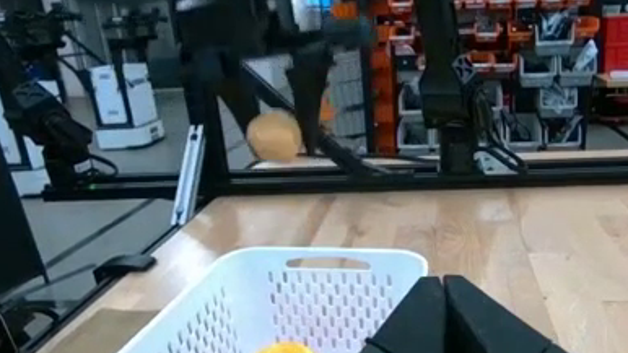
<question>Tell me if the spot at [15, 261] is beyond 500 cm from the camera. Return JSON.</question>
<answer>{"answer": false}</answer>
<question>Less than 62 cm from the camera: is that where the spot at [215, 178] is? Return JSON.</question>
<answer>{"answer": false}</answer>
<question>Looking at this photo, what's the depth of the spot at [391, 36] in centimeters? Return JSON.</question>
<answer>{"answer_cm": 234.6}</answer>
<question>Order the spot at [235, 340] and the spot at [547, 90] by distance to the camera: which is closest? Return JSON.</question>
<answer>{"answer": "spot at [235, 340]"}</answer>
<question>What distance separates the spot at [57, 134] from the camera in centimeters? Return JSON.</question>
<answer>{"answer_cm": 80.1}</answer>
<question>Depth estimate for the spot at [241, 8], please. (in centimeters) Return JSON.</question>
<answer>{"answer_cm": 37.6}</answer>
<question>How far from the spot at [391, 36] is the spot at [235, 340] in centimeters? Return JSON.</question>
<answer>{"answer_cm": 214.1}</answer>
